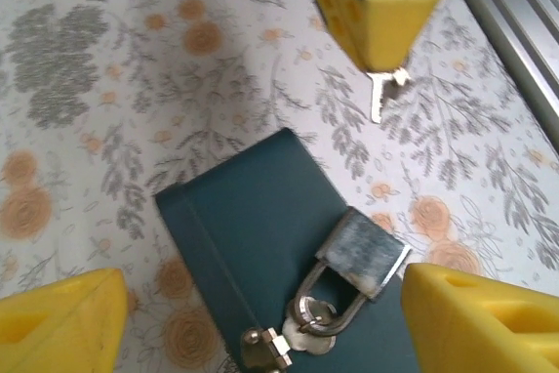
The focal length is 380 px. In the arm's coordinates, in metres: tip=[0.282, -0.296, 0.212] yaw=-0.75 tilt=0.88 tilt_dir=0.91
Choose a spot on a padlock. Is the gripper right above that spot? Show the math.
Padlock: pixel (361, 251)
Where the gripper would land: (282, 296)
Error right in the picture ≈ 0.032 m
Error up in the picture ≈ 0.015 m
Picture right, in the arm's axes = (cos(yaw), sin(yaw)) = (cos(-0.75), sin(-0.75)) = (0.732, -0.682)
Picture up, in the arm's axes = (-sin(yaw), cos(yaw)) = (0.682, 0.732)
Move = error right × picture right + error up × picture up = 0.032 × (0.732, -0.682) + 0.015 × (0.682, 0.732) = (0.034, -0.011) m
Target = tip + move = (0.282, -0.296) + (0.034, -0.011) = (0.316, -0.307) m
Length of the move = √(0.034² + (-0.011)²) = 0.036 m
Lined up (within 0.02 m)? 0.036 ≥ 0.02, so no
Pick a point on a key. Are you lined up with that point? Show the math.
Key: pixel (379, 97)
Where the gripper would land: (282, 296)
Error right in the picture ≈ 0.050 m
Error up in the picture ≈ 0.086 m
Picture right, in the arm's axes = (cos(yaw), sin(yaw)) = (cos(-0.75), sin(-0.75)) = (0.732, -0.682)
Picture up, in the arm's axes = (-sin(yaw), cos(yaw)) = (0.682, 0.732)
Move = error right × picture right + error up × picture up = 0.050 × (0.732, -0.682) + 0.086 × (0.682, 0.732) = (0.095, 0.029) m
Target = tip + move = (0.282, -0.296) + (0.095, 0.029) = (0.377, -0.267) m
Length of the move = √(0.095² + 0.029²) = 0.099 m
Lined up (within 0.02 m)? 0.099 ≥ 0.02, so no
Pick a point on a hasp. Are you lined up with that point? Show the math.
Hasp: pixel (263, 347)
Where the gripper would land: (282, 296)
Error right in the picture ≈ -0.007 m
Error up in the picture ≈ -0.019 m
Picture right, in the arm's axes = (cos(yaw), sin(yaw)) = (cos(-0.75), sin(-0.75)) = (0.732, -0.682)
Picture up, in the arm's axes = (-sin(yaw), cos(yaw)) = (0.682, 0.732)
Move = error right × picture right + error up × picture up = -0.007 × (0.732, -0.682) + (-0.019) × (0.682, 0.732) = (-0.018, -0.009) m
Target = tip + move = (0.282, -0.296) + (-0.018, -0.009) = (0.264, -0.305) m
Length of the move = √((-0.018)² + (-0.009)²) = 0.02012 m
Lined up (within 0.02 m)? 0.02012 ≥ 0.02, so no
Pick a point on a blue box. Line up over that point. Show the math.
Blue box: pixel (254, 222)
Where the gripper would land: (282, 296)
Error right in the picture ≈ -0.011 m
Error up in the picture ≈ 0.031 m
Picture right, in the arm's axes = (cos(yaw), sin(yaw)) = (cos(-0.75), sin(-0.75)) = (0.732, -0.682)
Picture up, in the arm's axes = (-sin(yaw), cos(yaw)) = (0.682, 0.732)
Move = error right × picture right + error up × picture up = -0.011 × (0.732, -0.682) + 0.031 × (0.682, 0.732) = (0.013, 0.030) m
Target = tip + move = (0.282, -0.296) + (0.013, 0.030) = (0.295, -0.266) m
Length of the move = √(0.013² + 0.030²) = 0.033 m
Already lined up (within 0.02 m)? 0.033 ≥ 0.02, so no
